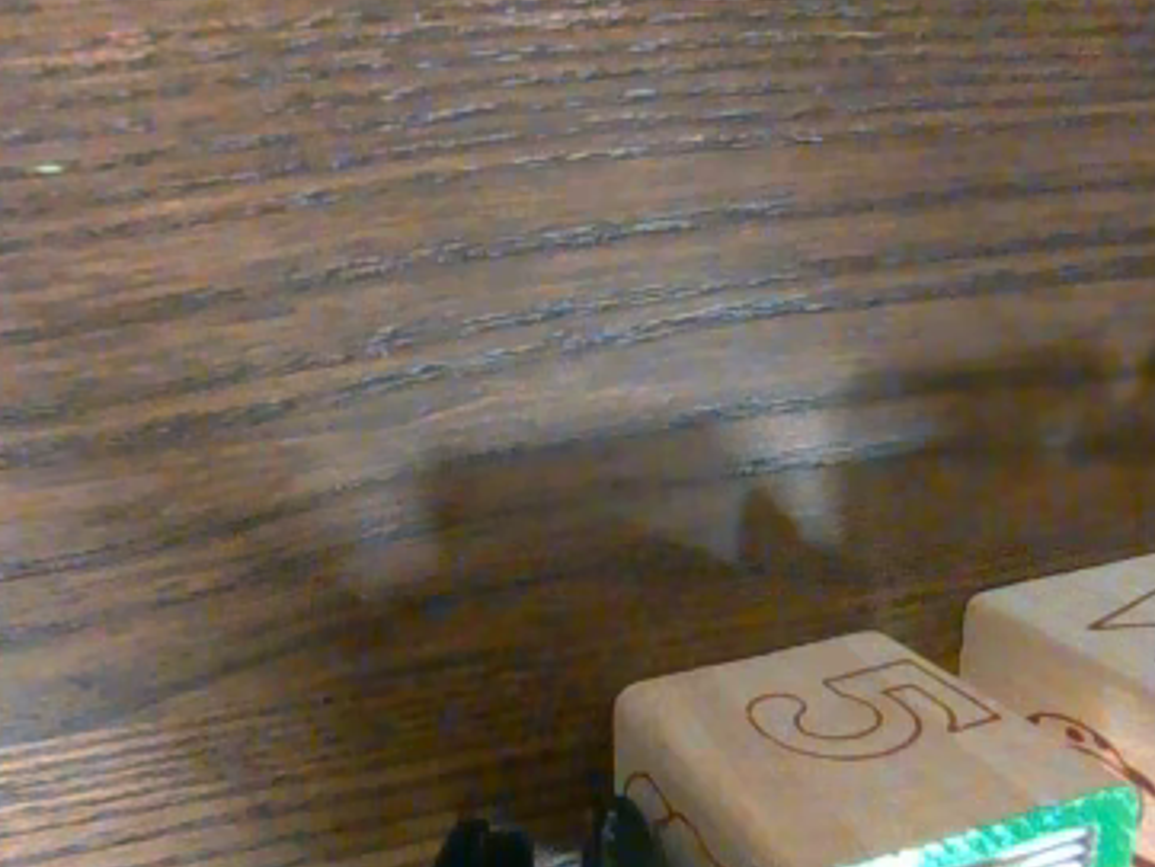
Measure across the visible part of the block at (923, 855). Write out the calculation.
True span ~ 3.5 cm
Endpoints: (667, 855), (1127, 855)
Span in pixels = 1127 - 667 = 460 px
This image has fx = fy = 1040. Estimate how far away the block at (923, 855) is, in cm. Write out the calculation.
Depth = focal length * true span / span in pixels = 1040 * 3.5 / 460 = 7.9 cm
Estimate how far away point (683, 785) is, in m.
0.084
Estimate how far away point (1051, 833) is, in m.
0.076
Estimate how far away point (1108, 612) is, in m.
0.100
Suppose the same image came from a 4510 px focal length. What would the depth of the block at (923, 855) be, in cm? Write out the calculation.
Depth = focal length * true span / span in pixels = 4510 * 3.5 / 460 = 34.3 cm
